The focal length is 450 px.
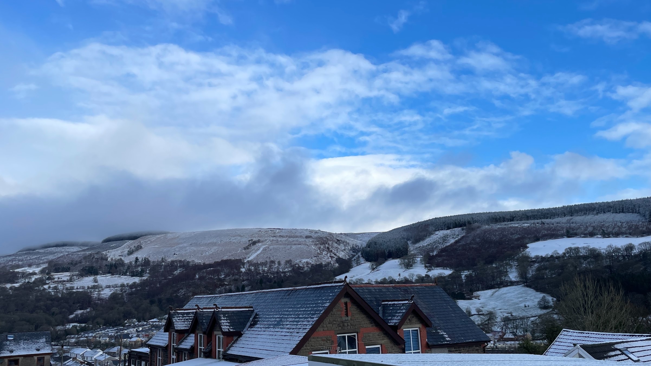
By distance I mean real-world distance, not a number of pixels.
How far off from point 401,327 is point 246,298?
475 inches

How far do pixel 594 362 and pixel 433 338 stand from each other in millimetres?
16186

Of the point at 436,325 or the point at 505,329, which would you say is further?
the point at 505,329

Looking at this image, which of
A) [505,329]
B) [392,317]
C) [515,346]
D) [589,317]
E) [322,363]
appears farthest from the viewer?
[505,329]

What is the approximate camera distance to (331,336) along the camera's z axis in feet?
71.0

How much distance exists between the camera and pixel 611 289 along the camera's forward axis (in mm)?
55031

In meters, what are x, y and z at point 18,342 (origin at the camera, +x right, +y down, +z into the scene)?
(-43.07, 22.29, 62.53)

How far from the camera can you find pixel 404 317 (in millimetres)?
23750

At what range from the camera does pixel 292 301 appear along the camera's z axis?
82.0ft

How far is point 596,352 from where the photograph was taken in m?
17.2

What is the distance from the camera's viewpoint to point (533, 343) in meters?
41.4

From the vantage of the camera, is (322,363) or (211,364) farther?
(211,364)

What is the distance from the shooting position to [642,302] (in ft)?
225

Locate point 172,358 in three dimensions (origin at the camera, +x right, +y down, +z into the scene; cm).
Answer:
(-1083, 1241, 3158)

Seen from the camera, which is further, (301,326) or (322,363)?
(301,326)

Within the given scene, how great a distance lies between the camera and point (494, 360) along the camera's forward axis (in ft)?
33.9

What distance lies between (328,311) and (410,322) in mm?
5493

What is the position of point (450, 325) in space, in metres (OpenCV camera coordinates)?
(7.84, 8.94, 27.92)

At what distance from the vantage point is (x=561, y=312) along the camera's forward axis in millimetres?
54125

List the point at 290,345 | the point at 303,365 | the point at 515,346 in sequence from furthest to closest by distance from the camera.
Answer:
1. the point at 515,346
2. the point at 290,345
3. the point at 303,365

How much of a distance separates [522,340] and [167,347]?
1556 inches

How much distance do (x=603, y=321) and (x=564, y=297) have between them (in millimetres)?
17986

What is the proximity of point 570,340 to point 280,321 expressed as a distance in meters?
14.1
